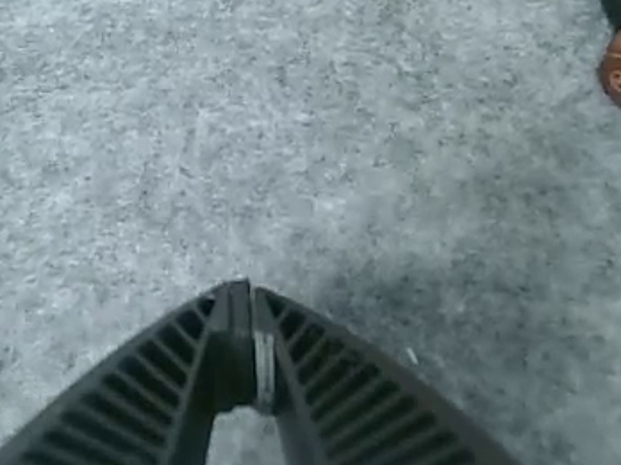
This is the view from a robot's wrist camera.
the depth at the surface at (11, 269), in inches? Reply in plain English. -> The surface at (11, 269) is at a depth of 7.4 in.
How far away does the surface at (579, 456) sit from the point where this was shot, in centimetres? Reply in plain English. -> The surface at (579, 456) has a depth from the camera of 16.9 cm.
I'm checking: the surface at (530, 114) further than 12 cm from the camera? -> yep
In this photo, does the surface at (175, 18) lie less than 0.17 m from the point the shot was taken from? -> nope
